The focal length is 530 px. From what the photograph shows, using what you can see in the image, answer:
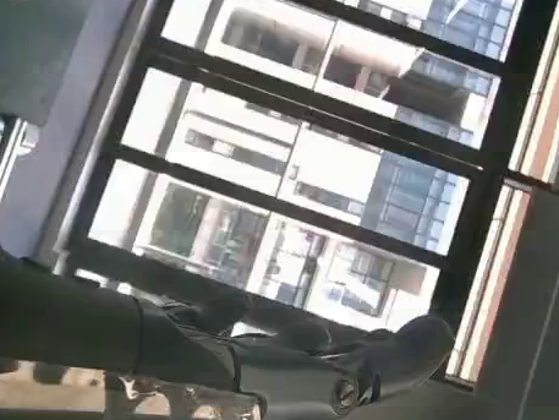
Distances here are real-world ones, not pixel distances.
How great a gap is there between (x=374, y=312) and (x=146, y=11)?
1.912m

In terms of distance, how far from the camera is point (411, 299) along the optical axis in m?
2.781

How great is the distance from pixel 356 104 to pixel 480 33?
76.8 cm

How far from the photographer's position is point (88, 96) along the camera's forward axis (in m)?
2.483

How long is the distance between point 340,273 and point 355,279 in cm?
8.4

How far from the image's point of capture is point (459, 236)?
2.729 meters

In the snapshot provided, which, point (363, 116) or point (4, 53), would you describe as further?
point (363, 116)

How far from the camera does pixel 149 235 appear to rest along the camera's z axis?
287.1 cm

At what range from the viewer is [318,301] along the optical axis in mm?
2814

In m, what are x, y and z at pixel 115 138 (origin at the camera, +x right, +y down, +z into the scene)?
(-0.842, -0.368, 2.783)

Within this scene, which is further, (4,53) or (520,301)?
(520,301)

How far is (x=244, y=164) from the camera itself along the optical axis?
286.3 cm

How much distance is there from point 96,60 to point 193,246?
1046 mm

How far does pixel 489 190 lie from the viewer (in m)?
2.704

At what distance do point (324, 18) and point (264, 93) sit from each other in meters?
0.524

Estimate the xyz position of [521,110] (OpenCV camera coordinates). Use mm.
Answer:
(1284, -525, 2707)

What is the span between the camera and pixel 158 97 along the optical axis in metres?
2.836

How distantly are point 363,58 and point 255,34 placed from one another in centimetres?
60.4

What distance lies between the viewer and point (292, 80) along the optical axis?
9.340 feet

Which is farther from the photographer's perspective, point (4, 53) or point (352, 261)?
point (352, 261)

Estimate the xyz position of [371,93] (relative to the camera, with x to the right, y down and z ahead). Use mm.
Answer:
(498, -628, 2817)
